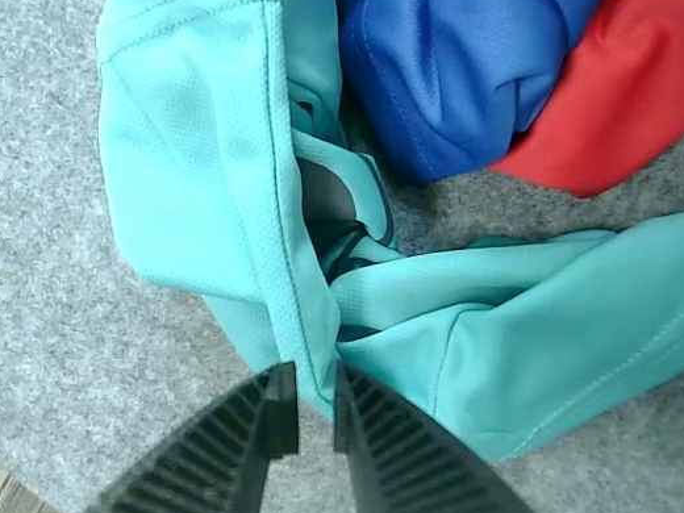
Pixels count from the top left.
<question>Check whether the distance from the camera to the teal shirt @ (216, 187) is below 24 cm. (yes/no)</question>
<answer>Yes.</answer>
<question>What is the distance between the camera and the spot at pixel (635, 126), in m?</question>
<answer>It's roughly 0.181 m from the lens.</answer>
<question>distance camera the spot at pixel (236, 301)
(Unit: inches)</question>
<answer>7.4 in or so.</answer>
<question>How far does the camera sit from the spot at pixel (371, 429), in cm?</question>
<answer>It's roughly 10.7 cm from the lens.</answer>
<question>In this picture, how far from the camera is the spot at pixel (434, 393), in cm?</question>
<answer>Maybe 18.9 cm.</answer>
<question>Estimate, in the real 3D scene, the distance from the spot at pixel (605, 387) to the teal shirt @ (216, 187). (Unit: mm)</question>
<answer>Estimated: 136 mm.</answer>
